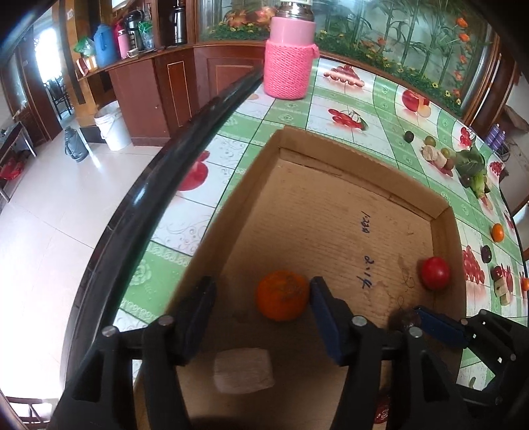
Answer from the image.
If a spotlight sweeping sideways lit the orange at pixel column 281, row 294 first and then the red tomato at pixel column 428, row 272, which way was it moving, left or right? Right.
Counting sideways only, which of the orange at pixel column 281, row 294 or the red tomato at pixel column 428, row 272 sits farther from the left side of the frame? The red tomato.
